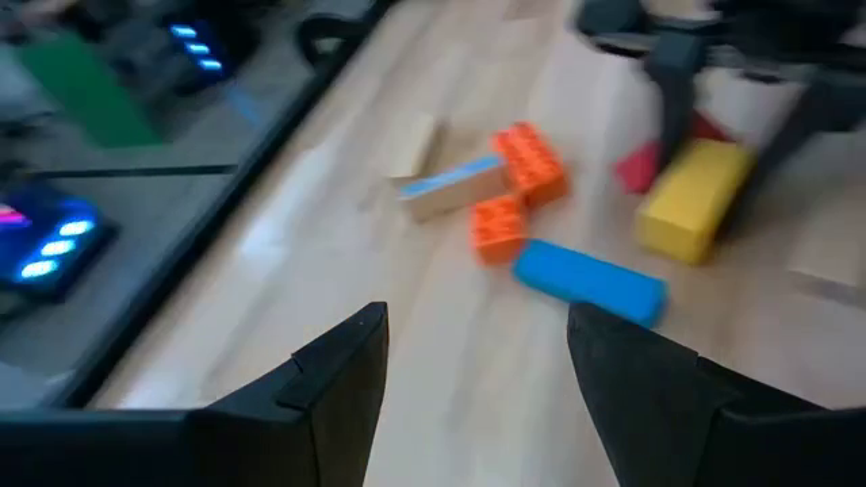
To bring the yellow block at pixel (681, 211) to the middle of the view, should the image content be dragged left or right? left
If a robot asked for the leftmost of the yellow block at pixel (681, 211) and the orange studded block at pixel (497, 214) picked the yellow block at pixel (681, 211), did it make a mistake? yes
